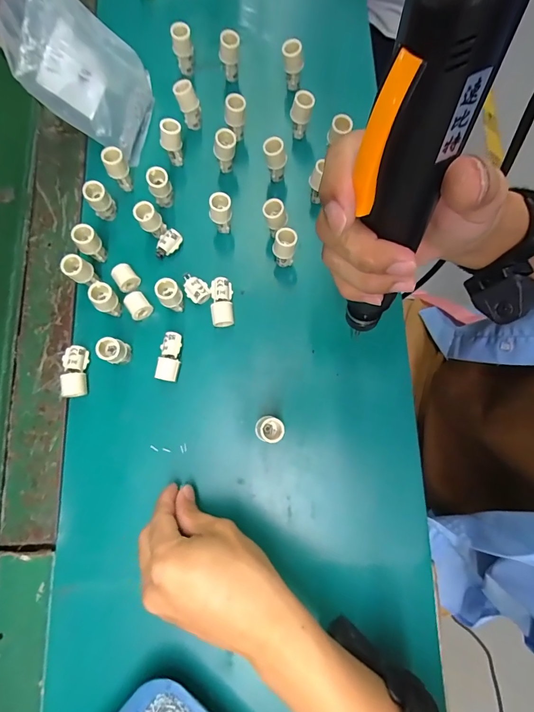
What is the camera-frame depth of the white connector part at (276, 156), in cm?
35.5
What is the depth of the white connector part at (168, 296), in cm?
32.8
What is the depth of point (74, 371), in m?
0.323
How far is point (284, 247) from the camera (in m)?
0.328
